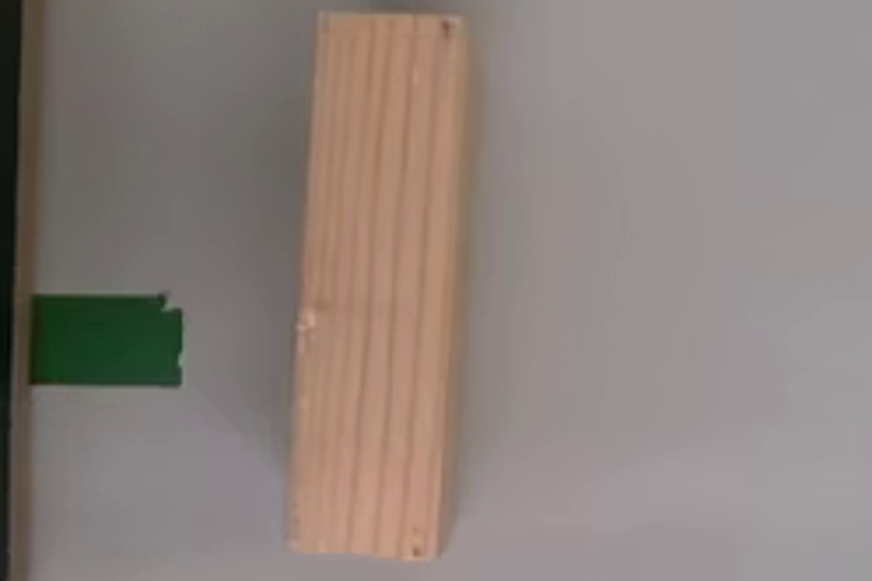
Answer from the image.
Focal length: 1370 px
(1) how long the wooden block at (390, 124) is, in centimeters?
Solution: 12.3 centimeters
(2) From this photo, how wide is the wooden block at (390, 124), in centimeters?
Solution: 3.6 centimeters
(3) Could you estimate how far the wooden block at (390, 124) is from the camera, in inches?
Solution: 12.2 inches
